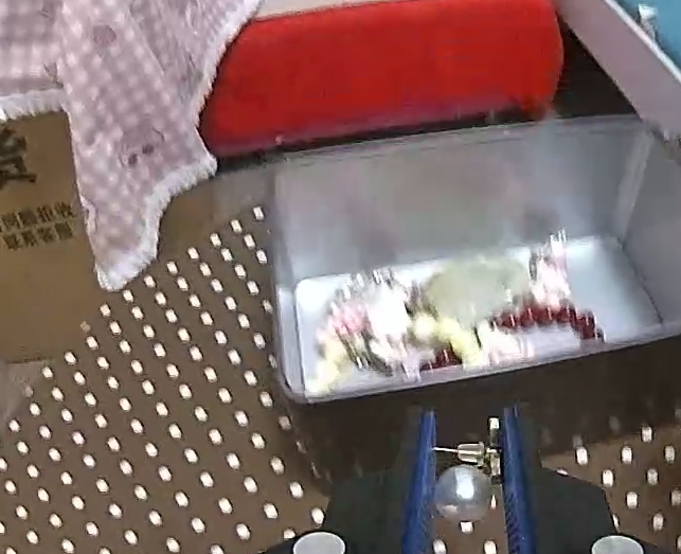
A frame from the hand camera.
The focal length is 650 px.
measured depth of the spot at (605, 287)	10.3 inches.
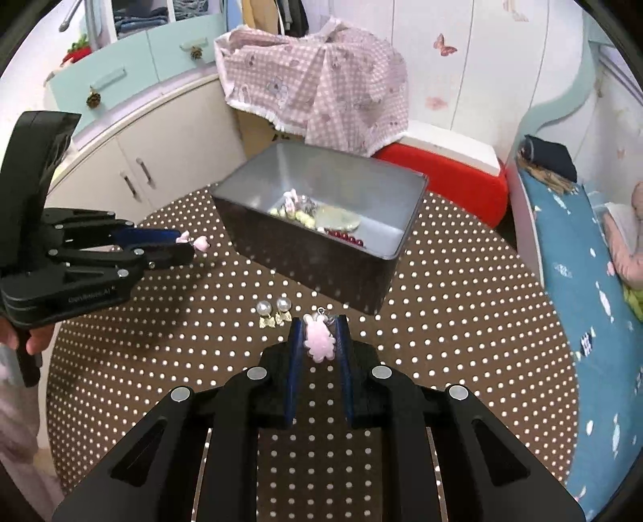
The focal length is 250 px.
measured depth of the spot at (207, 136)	31.8 inches.
